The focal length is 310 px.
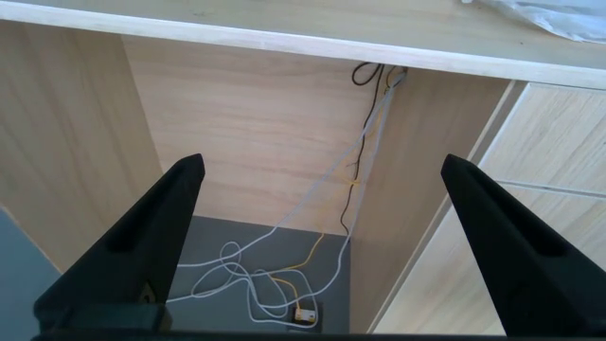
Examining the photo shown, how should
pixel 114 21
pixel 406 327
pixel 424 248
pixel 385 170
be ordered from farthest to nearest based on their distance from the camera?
1. pixel 385 170
2. pixel 406 327
3. pixel 424 248
4. pixel 114 21

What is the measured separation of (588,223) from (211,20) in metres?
0.548

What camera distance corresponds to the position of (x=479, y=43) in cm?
32.5

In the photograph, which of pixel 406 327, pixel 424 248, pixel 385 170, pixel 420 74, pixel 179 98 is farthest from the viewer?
pixel 179 98

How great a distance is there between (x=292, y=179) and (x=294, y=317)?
483 mm

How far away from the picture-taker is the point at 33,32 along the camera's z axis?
2.045 feet

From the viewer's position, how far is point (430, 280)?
0.582 meters

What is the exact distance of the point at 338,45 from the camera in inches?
11.94

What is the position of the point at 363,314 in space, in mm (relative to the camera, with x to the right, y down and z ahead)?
(177, 396, 906)

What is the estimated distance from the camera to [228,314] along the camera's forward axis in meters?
1.098

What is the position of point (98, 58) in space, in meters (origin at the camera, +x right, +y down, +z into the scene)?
(-0.512, -0.296, 0.791)

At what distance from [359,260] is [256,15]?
2.928 feet

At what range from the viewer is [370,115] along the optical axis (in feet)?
3.028

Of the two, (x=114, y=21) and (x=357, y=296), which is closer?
(x=114, y=21)

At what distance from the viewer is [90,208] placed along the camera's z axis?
85.0 centimetres

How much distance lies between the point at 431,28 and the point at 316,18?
0.423 ft

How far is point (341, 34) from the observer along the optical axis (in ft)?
1.033

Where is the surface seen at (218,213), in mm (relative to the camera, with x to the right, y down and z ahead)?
(-352, 159, 1338)

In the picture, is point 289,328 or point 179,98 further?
point 289,328

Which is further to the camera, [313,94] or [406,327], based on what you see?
[313,94]

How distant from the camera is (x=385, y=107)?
89.2 centimetres

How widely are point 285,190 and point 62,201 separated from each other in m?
0.677

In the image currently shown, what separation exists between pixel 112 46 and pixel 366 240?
90.1cm
